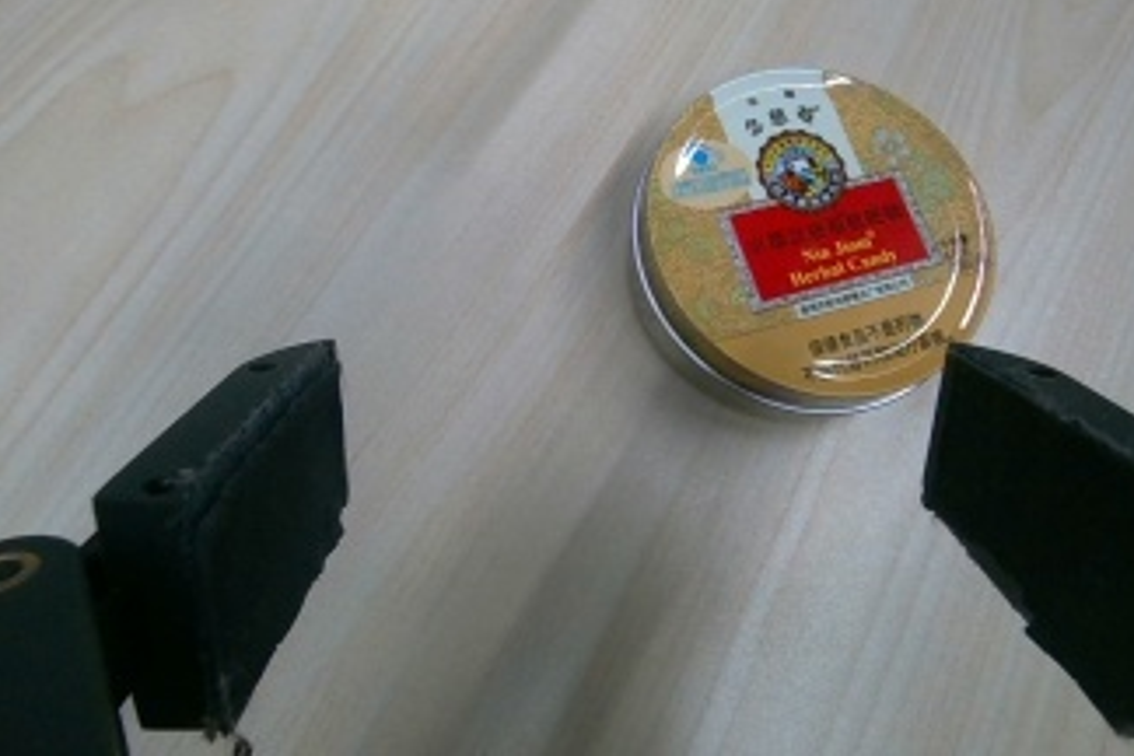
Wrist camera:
**How wide is the round gold tin at (813, 236), so I know how far to open the claw, in mm?**
about 70 mm

**Distance of the round gold tin at (813, 236) from the lens, in mm?**
about 145 mm

